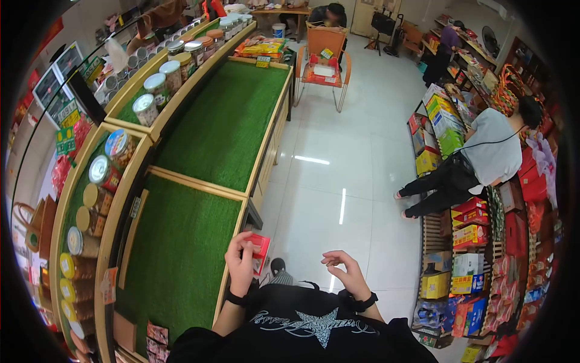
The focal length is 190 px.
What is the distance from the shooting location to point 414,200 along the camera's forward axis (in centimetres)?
160.5

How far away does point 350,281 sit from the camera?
1.113ft

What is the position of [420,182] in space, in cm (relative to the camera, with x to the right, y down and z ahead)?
(100.2, 3.5, 114.9)

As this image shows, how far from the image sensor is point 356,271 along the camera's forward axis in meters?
0.358

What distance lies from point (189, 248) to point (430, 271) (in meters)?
1.778

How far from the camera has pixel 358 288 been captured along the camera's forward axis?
0.333 m

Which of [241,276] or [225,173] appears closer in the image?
[241,276]

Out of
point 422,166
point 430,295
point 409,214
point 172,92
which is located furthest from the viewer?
point 422,166

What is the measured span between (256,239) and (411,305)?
1.490 m

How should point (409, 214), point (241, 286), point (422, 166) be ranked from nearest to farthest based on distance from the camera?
1. point (241, 286)
2. point (409, 214)
3. point (422, 166)

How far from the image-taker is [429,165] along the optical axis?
1.500 meters

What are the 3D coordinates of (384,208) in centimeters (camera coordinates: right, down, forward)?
(90.3, 28.6, 155.9)

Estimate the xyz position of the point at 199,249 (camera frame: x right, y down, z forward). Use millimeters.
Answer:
(-416, 336, 746)

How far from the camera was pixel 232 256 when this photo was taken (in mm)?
337

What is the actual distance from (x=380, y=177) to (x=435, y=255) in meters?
0.946

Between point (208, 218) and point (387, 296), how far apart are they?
1.566 metres

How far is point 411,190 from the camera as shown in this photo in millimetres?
1380

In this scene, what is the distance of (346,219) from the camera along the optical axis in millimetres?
3888

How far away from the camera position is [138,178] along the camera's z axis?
31.04 inches

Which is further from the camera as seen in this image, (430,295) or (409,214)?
(409,214)

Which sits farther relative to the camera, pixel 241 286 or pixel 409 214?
pixel 409 214

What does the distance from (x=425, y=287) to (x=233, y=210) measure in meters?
1.623

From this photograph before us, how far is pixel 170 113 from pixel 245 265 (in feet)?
1.989
